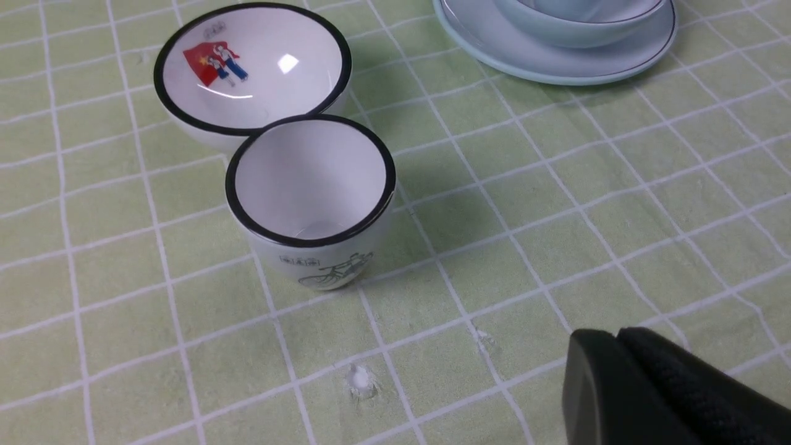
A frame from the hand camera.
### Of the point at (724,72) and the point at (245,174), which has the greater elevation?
The point at (245,174)

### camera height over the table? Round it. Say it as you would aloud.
Eleven inches

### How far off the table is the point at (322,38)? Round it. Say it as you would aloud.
Two inches

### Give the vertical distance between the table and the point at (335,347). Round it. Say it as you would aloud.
Zero inches

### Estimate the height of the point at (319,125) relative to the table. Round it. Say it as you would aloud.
Three inches

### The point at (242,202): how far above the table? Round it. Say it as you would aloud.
Three inches

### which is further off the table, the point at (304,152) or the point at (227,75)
The point at (304,152)

